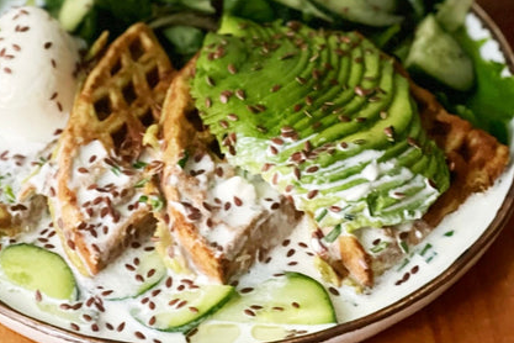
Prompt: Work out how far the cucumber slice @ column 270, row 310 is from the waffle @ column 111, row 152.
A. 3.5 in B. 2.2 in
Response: A

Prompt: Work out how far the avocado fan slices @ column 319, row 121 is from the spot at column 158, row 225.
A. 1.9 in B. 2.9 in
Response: B

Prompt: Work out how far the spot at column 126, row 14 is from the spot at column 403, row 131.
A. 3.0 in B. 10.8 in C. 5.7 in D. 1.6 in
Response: C

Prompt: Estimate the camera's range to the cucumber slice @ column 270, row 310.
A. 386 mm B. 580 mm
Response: B

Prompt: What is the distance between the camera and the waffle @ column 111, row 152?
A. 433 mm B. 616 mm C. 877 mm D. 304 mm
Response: B

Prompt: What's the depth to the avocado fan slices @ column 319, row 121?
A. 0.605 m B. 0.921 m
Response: A

